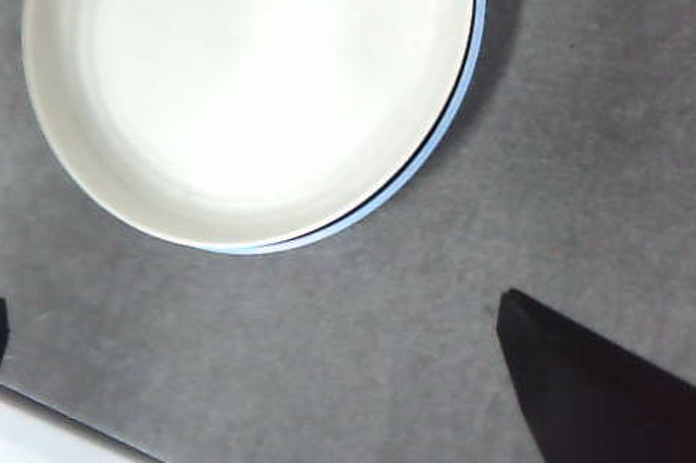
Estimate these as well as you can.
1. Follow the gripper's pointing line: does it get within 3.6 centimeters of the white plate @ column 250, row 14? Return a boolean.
True
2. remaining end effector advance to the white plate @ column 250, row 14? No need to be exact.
Around 8 inches forward.
